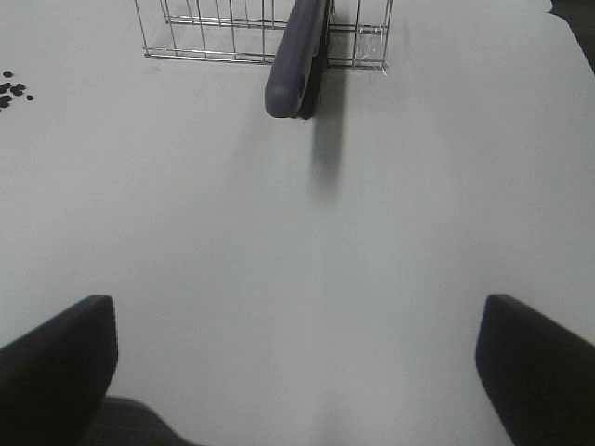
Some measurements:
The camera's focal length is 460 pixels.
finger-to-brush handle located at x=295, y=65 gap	26.5 cm
